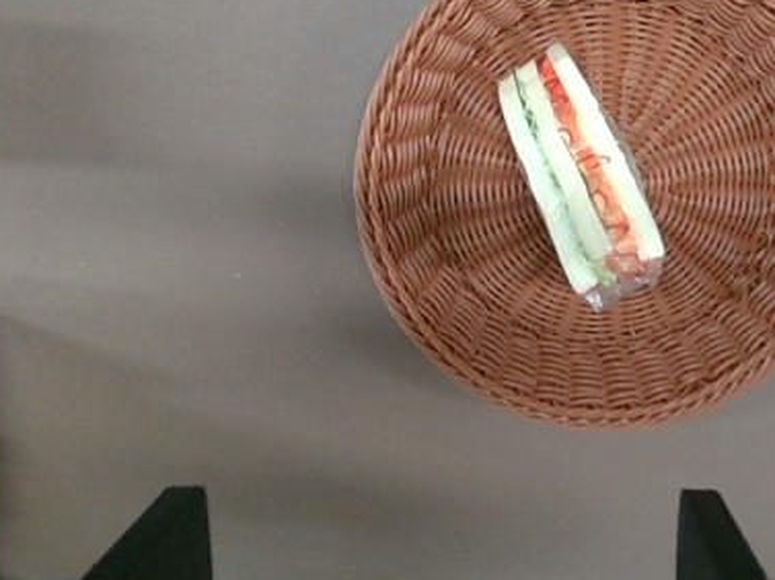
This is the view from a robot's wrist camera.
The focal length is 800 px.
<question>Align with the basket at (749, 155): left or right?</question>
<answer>Right.</answer>
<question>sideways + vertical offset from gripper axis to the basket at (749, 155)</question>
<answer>Right: 6.4 in; up: 2.1 in.</answer>
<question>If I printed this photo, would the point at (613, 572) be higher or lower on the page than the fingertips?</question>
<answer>Lower.</answer>
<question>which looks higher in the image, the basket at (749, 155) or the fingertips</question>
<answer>The basket at (749, 155).</answer>
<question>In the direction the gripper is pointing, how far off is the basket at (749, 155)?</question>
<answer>Roughly 13.3 in.</answer>
